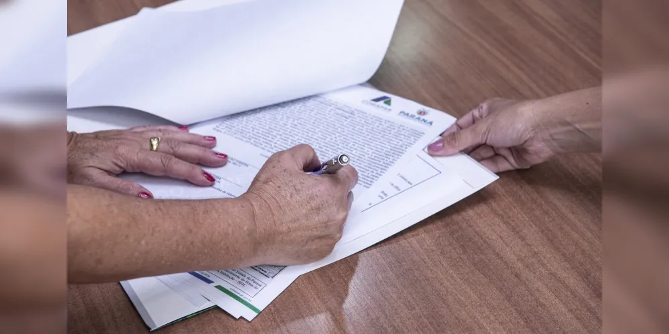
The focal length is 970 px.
Query: Report the depth value at the white document @ x=380, y=218.
Result: 0.915 meters
Query: Report the depth value at the ballpoint pen @ x=332, y=165.
Result: 0.895 meters
Query: Report the depth value at point x=296, y=278.
Result: 0.871 meters
